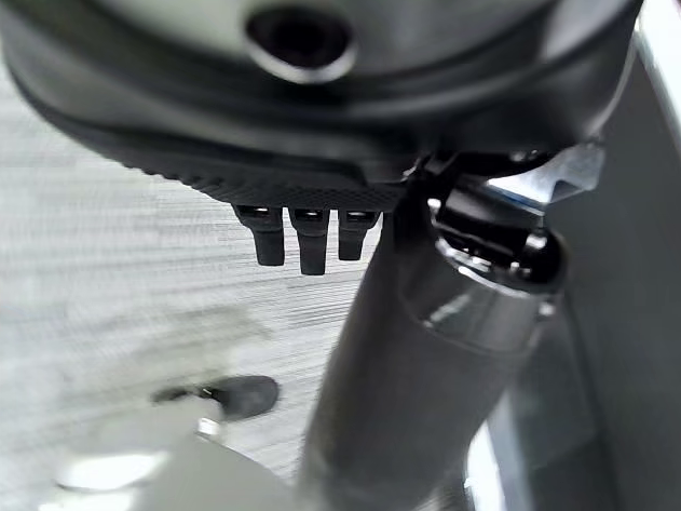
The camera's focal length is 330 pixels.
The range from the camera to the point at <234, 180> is 7.2 cm.
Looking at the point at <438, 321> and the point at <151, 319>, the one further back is the point at <151, 319>.
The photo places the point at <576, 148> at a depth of 6.7 cm.
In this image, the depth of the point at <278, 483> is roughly 16.9 cm.
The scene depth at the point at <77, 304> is 54.4 cm.
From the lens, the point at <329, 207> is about 9.1 cm away.
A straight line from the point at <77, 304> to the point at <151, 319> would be 10.9 cm long.
